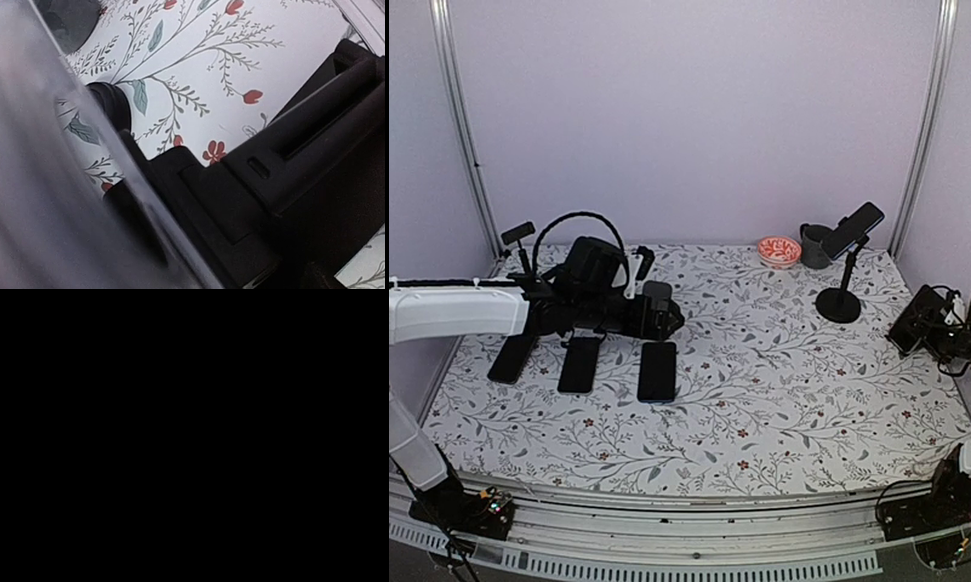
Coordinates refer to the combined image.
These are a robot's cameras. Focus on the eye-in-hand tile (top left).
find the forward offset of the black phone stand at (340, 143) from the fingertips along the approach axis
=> Roughly 7 millimetres ahead of the tips.
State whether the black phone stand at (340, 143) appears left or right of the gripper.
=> The answer is right.
